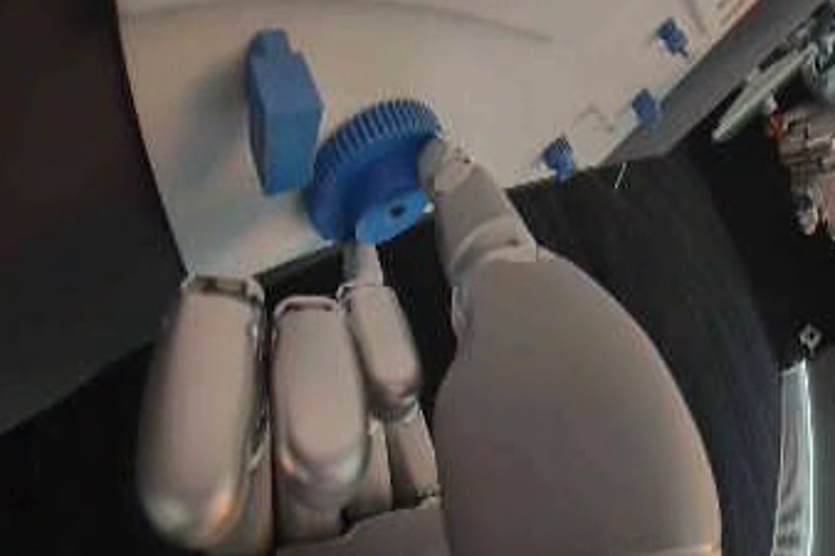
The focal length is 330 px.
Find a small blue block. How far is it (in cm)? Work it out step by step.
Pixel: (280, 107)
Endpoints: (278, 32), (291, 192)
Apparent size = sqrt((291 - 278)^2 + (192 - 32)^2) = 161 px
Real size: about 3.2 cm
Distance = focal length * real size / apparent size = 330 * 3.2 / 161 = 6.6 cm
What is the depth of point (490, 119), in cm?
15.5
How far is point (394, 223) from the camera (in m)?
0.136
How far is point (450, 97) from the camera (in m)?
0.124
